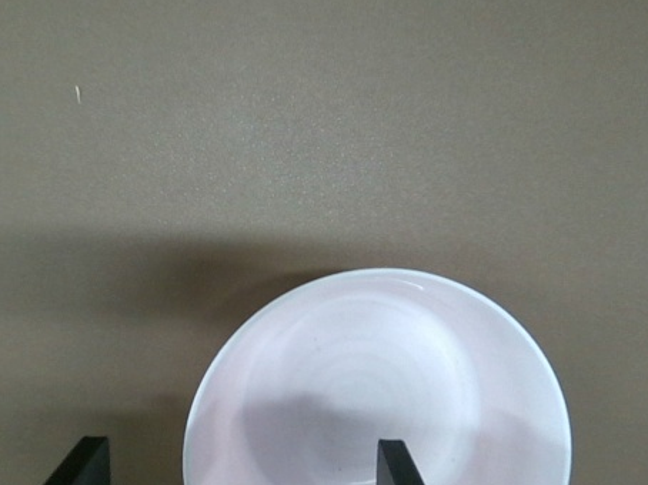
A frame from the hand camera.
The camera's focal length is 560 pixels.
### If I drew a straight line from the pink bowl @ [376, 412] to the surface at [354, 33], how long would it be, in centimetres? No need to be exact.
Around 14 centimetres.

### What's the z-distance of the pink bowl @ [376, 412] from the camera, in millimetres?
Around 213 millimetres.

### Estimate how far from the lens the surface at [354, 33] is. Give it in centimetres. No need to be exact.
Around 20 centimetres.

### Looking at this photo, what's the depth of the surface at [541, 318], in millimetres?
Around 220 millimetres.

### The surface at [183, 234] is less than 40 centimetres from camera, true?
Yes.

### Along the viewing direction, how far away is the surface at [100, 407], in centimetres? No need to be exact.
Around 20 centimetres.

